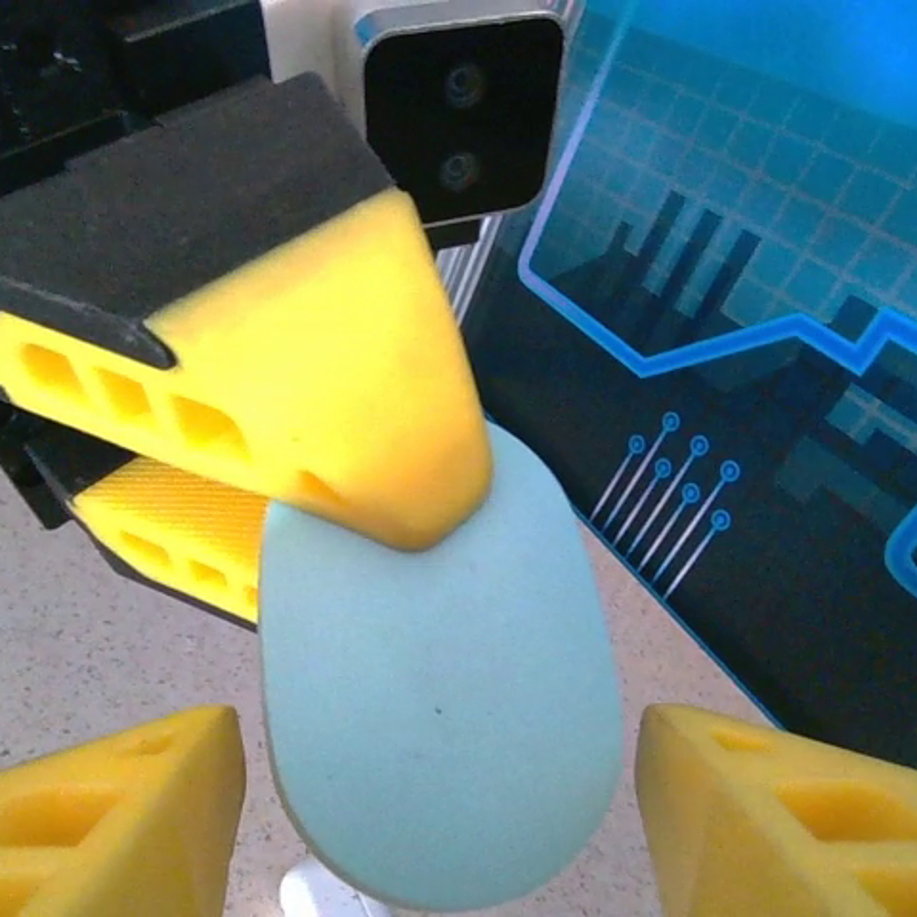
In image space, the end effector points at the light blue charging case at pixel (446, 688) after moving up.
